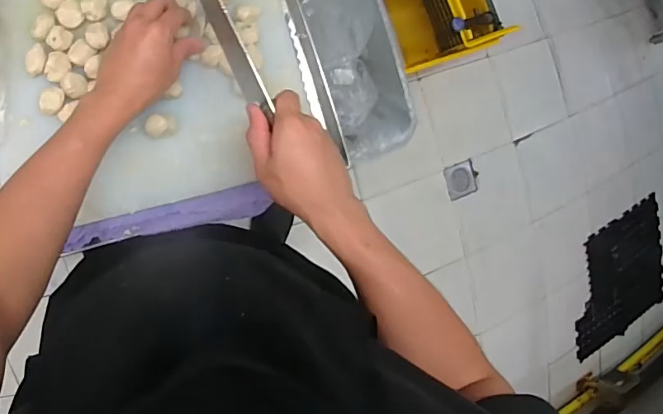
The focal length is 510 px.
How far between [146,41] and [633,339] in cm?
241.8

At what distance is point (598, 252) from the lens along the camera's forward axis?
1856 millimetres

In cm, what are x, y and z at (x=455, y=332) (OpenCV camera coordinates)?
(12.0, 11.9, 45.8)

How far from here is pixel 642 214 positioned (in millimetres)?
1918

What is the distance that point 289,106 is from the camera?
1.591ft

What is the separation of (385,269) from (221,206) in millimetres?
237

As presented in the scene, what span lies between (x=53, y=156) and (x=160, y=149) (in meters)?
0.162

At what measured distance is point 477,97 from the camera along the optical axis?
1.657 m

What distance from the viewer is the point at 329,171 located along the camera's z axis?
0.464 metres

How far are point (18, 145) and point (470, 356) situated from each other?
0.551 m

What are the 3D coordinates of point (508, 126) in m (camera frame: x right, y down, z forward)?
(0.635, -0.258, 1.702)

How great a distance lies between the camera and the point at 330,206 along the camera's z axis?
45.9cm

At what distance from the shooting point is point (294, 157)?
17.96 inches

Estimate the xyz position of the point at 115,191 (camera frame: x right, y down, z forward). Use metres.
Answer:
(-0.251, -0.014, 0.556)

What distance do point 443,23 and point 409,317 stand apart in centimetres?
98.7

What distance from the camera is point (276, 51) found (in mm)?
596

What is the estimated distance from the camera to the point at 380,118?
3.638 feet
